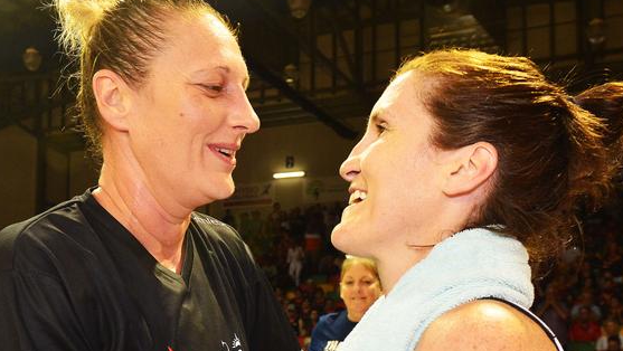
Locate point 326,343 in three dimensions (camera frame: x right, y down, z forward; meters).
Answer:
(0.09, 1.04, 4.67)

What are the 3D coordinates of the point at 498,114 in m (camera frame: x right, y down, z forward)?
(0.30, -0.10, 1.20)

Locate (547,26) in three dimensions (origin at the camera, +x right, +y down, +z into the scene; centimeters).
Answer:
(426, -270, 1356)

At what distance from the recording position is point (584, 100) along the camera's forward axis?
134 cm

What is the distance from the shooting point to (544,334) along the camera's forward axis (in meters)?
0.97

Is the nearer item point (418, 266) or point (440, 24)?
point (418, 266)

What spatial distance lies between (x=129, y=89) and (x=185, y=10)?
205 millimetres

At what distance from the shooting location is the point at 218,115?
1510 mm

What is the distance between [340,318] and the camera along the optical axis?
472 cm

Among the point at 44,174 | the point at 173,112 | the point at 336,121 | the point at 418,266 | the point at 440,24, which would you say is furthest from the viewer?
the point at 44,174

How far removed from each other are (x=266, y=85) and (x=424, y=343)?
14.7 meters

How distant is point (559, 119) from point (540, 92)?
59 mm

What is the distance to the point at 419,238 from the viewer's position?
4.13 feet

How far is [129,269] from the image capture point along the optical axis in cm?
142

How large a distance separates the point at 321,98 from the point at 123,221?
13600 millimetres

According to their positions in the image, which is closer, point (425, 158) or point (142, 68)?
point (425, 158)

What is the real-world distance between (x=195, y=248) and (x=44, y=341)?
47cm

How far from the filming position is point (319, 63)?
12632 millimetres

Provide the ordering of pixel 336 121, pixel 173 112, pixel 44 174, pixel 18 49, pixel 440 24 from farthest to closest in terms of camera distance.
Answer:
pixel 44 174, pixel 336 121, pixel 440 24, pixel 18 49, pixel 173 112

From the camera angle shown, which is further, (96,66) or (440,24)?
(440,24)

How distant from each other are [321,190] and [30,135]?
23.8 ft

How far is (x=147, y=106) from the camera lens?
1495 millimetres

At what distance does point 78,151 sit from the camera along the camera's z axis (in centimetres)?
1831
